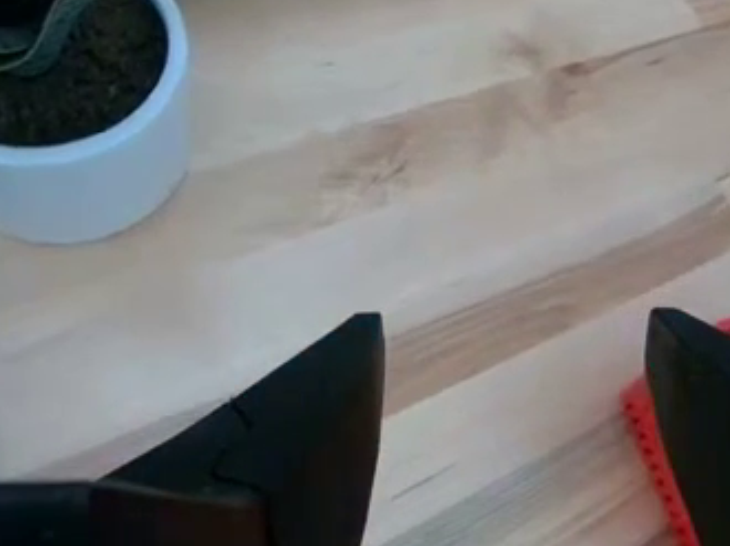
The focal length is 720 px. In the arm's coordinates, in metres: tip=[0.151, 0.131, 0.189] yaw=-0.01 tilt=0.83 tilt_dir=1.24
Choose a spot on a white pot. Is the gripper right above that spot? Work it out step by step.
White pot: at (60, 193)
Going straight down, the gripper lands at: (310, 469)
Gap right in the image: about -0.100 m
Gap up in the image: about 0.084 m
Image right, in the arm's axes = (cos(yaw), sin(yaw)) = (cos(-0.01), sin(-0.01)) = (1.000, -0.010)
Image up, in the arm's axes = (-sin(yaw), cos(yaw)) = (0.010, 1.000)
Move = gap right * image right + gap up * image up = -0.100 * (1.000, -0.010) + 0.084 * (0.010, 1.000) = (-0.099, 0.085) m
Target = tip + move = (0.151, 0.131) + (-0.099, 0.085) = (0.052, 0.216) m
Distance to move = sqrt((-0.099)^2 + 0.085^2) = 0.130 m
Lined up (within 0.02 m)? 0.130 >= 0.02, so no
